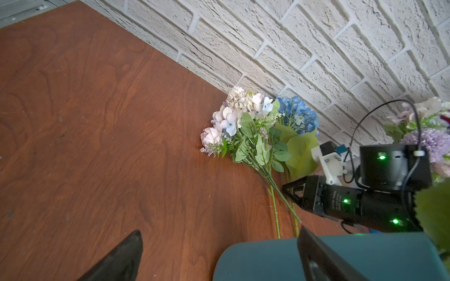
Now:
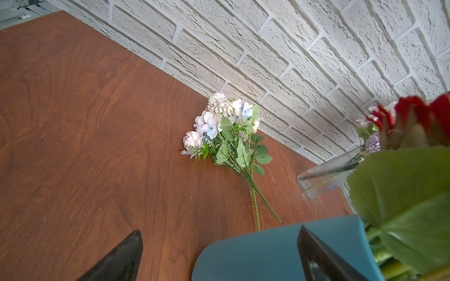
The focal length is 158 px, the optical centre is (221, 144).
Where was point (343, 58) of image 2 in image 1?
[374, 48]
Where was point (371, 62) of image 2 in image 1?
[406, 52]
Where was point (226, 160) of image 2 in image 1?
[244, 158]
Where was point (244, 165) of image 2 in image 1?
[263, 163]
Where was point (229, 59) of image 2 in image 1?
[247, 50]
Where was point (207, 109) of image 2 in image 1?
[225, 104]
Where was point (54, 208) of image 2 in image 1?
[76, 206]
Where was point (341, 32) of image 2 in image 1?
[375, 18]
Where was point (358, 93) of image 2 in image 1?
[387, 87]
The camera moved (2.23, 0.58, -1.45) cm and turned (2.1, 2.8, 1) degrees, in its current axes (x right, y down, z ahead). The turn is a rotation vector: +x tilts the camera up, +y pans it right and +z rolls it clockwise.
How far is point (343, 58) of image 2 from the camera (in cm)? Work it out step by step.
Same point in image 1: (374, 48)
Lens distortion: small, but non-square pixels can throw off triangulation
Depth by eye: about 43.9 cm
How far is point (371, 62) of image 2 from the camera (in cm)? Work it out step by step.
Same point in image 1: (406, 52)
Lens distortion: small, but non-square pixels can throw off triangulation
Depth by eye: about 44.4 cm
